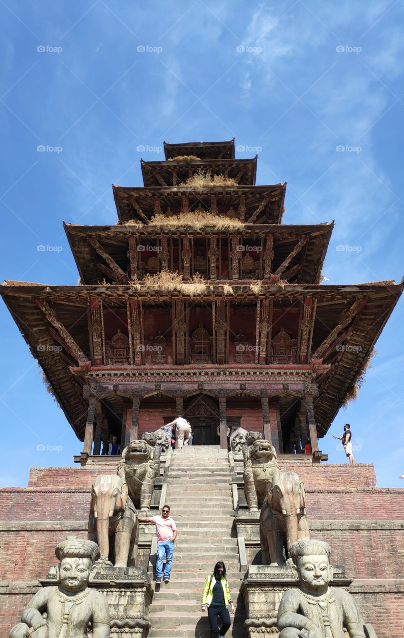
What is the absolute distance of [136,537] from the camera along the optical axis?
7.77 m

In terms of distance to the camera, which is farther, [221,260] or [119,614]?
[221,260]

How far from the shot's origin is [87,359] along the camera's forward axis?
19688 millimetres

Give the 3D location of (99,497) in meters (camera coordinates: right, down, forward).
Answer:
(-1.33, 2.30, 7.13)

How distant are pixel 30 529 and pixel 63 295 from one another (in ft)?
33.9

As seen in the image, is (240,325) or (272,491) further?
(240,325)

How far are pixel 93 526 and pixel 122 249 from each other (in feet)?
55.5

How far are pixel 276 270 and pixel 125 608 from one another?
705 inches

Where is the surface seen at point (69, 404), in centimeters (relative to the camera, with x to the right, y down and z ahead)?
(-593, 385, 2470)

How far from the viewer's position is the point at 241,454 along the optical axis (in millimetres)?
14297

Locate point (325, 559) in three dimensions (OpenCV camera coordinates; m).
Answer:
(1.12, 2.17, 4.97)

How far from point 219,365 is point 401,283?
6.94m

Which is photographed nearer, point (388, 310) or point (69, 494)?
point (69, 494)

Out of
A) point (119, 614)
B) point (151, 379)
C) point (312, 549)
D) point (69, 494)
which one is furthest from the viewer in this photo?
point (151, 379)

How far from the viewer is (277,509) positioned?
713 centimetres

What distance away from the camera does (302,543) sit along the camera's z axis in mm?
5145

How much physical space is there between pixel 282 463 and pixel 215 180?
15.0m

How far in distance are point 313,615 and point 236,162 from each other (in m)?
24.0

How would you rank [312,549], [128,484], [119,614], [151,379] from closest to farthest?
[312,549] → [119,614] → [128,484] → [151,379]

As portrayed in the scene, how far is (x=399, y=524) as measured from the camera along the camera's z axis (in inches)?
385

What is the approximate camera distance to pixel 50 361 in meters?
21.9

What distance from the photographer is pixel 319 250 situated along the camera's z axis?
2273 centimetres

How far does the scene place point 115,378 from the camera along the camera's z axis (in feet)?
64.7
